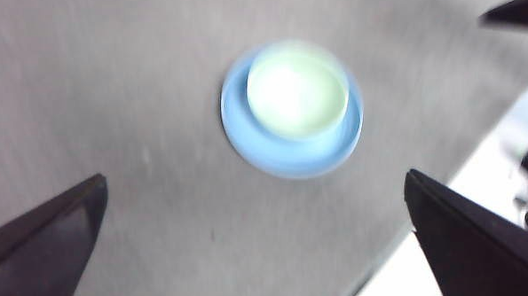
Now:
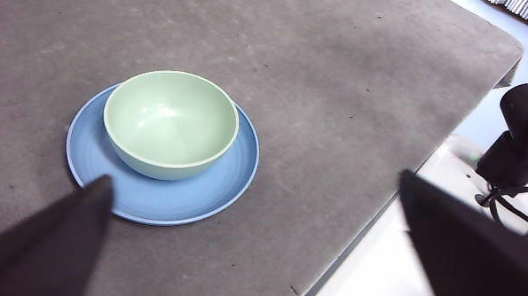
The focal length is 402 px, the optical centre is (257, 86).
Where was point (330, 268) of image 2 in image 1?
[367, 272]
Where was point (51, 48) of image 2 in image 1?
[122, 67]
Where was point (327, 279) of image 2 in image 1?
[364, 282]
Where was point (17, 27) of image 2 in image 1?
[90, 48]
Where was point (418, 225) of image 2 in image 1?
on the gripper
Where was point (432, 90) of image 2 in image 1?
[489, 69]
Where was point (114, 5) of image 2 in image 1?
[168, 6]
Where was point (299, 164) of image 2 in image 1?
[344, 171]
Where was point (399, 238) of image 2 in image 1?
hidden
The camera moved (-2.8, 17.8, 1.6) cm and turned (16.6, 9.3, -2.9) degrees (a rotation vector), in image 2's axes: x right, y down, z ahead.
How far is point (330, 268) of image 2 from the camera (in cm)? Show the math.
Same point in image 1: (367, 272)
Lens distortion: small
Corrected for the turn = (367, 272) rotated by (-16.6, -9.3, 2.9) degrees = (300, 436)
Parallax in y = 436 - 268 = 168 px
Pixels from centre = 436 - 86 = 350 px
Depth = (focal length * move down - pixels from centre * move ahead) / parallax = (402 * 17.8 - 350 * 1.6) / 168 = (7155.6 - 560) / 168 = 6595.6 / 168 = 39.3 cm
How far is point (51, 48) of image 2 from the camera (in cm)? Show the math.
Same point in image 1: (122, 67)
Lens distortion: small
Corrected for the turn = (122, 67) rotated by (-16.6, -9.3, 2.9) degrees = (37, 179)
Parallax in y = 179 - 48 = 131 px
Pixels from centre = 179 - 86 = 93 px
Depth = (focal length * move down - pixels from centre * move ahead) / parallax = (402 * 17.8 - 93 * 1.6) / 131 = (7155.6 - 148.8) / 131 = 7006.8 / 131 = 53.5 cm
